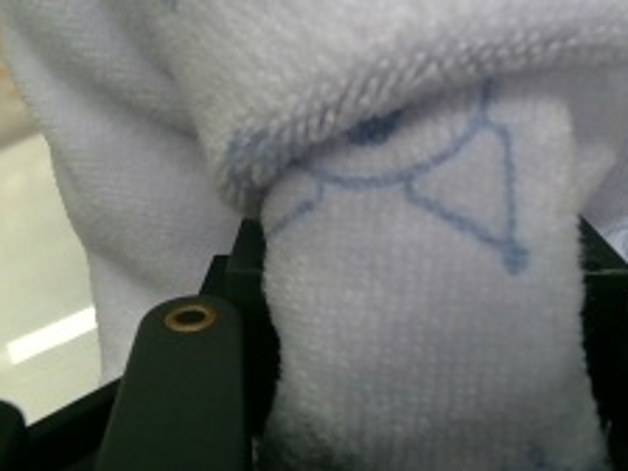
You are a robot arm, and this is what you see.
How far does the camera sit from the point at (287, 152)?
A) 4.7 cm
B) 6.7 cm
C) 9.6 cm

B

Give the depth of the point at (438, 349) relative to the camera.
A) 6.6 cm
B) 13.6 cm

A

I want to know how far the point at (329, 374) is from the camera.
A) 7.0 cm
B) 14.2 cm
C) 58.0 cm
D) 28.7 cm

A

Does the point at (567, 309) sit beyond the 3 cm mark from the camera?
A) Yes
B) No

A

